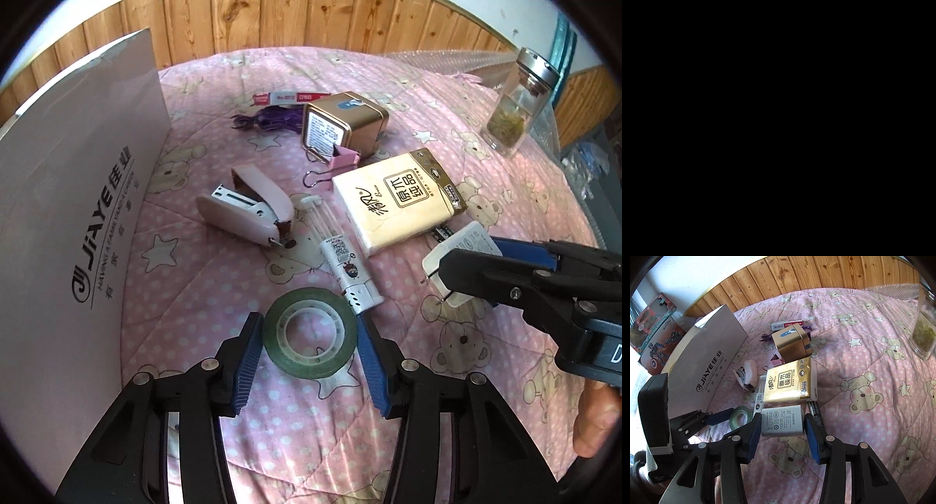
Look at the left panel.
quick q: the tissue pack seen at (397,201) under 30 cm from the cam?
Yes
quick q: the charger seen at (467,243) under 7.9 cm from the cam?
No
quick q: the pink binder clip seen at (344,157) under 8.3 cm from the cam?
No
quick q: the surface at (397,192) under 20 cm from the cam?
Yes
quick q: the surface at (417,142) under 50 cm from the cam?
Yes
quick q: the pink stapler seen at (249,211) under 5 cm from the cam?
No
